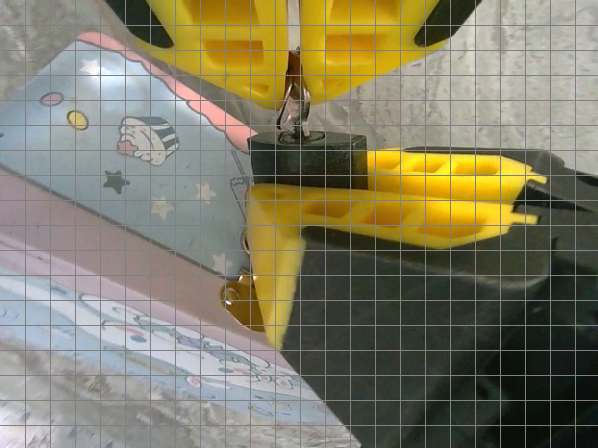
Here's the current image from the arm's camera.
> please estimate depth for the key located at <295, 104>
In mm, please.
86 mm.
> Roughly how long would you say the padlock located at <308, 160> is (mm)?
28 mm.
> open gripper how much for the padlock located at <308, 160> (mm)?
12 mm.
